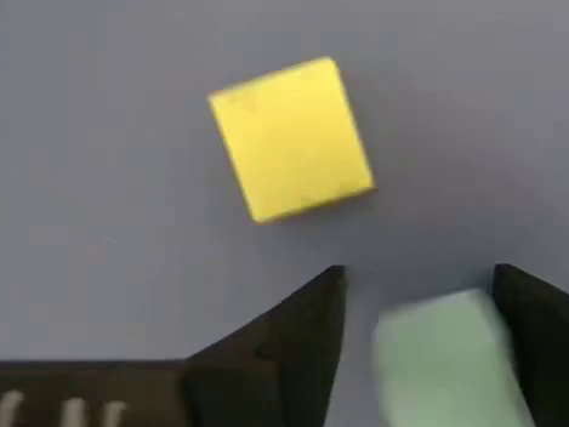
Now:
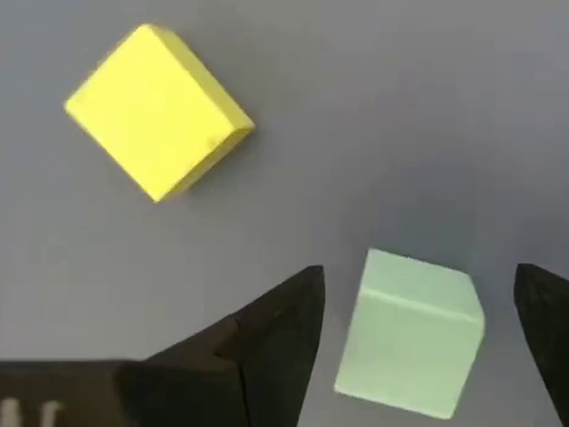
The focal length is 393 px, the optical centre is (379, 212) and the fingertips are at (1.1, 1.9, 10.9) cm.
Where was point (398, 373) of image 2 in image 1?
out of view
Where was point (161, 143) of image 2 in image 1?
[291, 171]
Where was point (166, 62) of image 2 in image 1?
[332, 103]
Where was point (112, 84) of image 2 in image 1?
[270, 101]
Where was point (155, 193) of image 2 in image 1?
[259, 212]
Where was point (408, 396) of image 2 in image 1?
out of view
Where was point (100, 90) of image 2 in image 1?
[256, 103]
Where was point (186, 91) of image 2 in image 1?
[339, 135]
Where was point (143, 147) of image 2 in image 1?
[271, 167]
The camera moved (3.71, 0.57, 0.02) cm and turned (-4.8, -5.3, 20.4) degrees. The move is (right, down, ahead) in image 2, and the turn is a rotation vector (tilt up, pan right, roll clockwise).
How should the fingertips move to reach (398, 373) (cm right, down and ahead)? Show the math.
Match in image 1: out of view, so can't triangulate
Depth ≈ 9.3 cm
Right of the camera = (x - centre x) × depth / focal length = (398 - 379) × 9.3 / 393 = 0.4 cm
Down from the camera = (y - centre y) × depth / focal length = (373 - 212) × 9.3 / 393 = 3.8 cm
Offset = (right, down, depth) - fingertips = (0.4, 3.8, 9.3) - (1.1, 1.9, 10.9) = (-0.7, 1.9, -1.6) cm
Would the fingertips close on that exact spot? maybe
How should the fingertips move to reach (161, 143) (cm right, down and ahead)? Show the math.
Match in image 1: (291, 171)
Lens distortion: small
With the camera's turn undone = (291, 171) rotated by (4.8, 5.3, -20.4) degrees = (313, 166)
Shift in x = 313 - 161 = 152 px
Pixels from centre = 313 - 379 = -66 px
Depth = (focal length × move right - pixels from centre × move ahead) / shift = (393 × 3.71 - (-66) × 0.02) / 152 = (1458.03 - (-1.32)) / 152 = 1459.35 / 152 = 9.6 cm
Right of the camera = (x - centre x) × depth / focal length = (161 - 379) × 9.6 / 393 = -5.3 cm
Down from the camera = (y - centre y) × depth / focal length = (143 - 212) × 9.6 / 393 = -1.7 cm
Offset = (right, down, depth) - fingertips = (-5.3, -1.7, 9.6) - (1.1, 1.9, 10.9) = (-6.4, -3.6, -1.3) cm
Would the fingertips close on that exact spot? no
